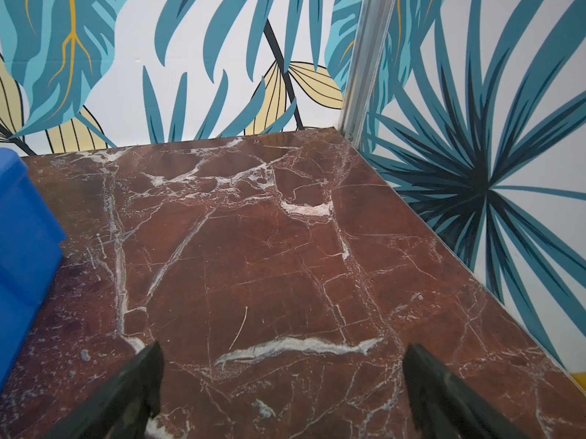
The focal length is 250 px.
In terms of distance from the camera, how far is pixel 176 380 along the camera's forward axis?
0.17m

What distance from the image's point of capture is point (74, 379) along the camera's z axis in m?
0.16

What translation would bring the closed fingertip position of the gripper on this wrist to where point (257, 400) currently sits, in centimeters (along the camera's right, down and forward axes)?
(-1.9, 6.6, 7.5)

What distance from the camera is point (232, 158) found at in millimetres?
370

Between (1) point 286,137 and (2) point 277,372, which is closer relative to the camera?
(2) point 277,372

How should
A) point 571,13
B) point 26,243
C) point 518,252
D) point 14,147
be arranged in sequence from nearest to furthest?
point 26,243 → point 571,13 → point 518,252 → point 14,147

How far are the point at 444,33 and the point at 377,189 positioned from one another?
7.44 inches

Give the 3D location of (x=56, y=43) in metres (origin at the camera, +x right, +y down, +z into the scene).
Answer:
(-0.301, -0.210, 0.295)

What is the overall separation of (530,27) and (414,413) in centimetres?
31.3

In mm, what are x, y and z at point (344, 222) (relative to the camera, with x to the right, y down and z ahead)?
(59, 3, 295)

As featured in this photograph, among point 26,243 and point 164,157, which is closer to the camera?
point 26,243

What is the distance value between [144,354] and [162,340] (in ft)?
0.41

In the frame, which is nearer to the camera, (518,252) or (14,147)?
(518,252)

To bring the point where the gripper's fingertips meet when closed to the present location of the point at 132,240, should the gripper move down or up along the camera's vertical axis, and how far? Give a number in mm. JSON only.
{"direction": "up", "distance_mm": 28}

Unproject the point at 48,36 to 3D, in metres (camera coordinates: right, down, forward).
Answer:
(-0.306, -0.214, 0.290)

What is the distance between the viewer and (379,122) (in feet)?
1.45

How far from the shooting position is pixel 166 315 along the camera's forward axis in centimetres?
20.1

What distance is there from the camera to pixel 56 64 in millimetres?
307

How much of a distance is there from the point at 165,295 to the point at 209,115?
1.000 ft

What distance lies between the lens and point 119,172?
323mm

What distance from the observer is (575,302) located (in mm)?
237

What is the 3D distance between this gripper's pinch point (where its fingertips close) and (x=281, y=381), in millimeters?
102

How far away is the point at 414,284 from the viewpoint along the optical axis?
0.24m

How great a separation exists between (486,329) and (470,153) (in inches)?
7.23

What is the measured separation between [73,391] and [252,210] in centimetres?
20.5

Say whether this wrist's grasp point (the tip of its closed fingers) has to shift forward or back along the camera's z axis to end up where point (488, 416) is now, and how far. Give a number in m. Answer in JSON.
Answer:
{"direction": "back", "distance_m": 0.031}

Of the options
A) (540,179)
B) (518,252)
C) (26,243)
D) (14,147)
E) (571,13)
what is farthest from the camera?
(14,147)
